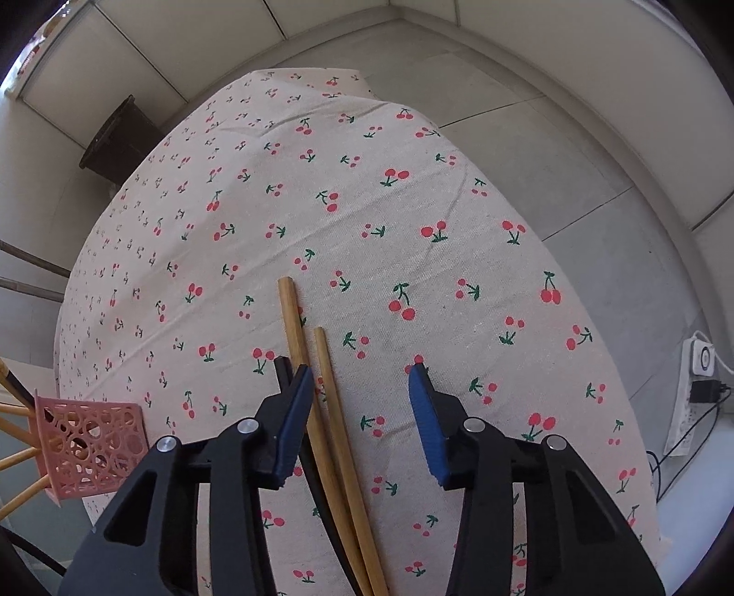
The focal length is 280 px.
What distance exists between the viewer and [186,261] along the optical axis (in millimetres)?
178

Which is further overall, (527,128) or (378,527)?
(527,128)

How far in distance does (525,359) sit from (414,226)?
8.8 centimetres

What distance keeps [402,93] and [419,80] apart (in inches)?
2.82

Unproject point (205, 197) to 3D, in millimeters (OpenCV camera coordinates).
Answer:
(-122, -82, 185)

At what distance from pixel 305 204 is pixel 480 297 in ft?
0.38

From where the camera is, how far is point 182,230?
0.18m

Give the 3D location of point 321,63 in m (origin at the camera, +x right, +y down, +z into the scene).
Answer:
(-0.130, -0.759, 0.650)

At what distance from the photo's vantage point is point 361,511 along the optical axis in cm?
11.1

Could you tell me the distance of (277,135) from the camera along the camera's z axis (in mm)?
183

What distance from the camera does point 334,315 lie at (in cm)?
14.3

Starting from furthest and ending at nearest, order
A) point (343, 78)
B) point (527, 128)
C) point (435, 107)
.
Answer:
1. point (435, 107)
2. point (527, 128)
3. point (343, 78)

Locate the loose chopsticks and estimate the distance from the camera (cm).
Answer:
(337, 412), 12.7 cm

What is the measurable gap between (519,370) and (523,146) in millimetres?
511

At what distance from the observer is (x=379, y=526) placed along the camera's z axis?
110mm

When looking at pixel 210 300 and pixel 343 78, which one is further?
pixel 343 78

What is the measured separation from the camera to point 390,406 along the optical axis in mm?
125

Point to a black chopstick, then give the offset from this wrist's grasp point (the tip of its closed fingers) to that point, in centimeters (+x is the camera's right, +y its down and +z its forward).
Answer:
(282, 367), offset (-4.2, -0.3, 0.9)

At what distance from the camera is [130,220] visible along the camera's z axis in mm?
223
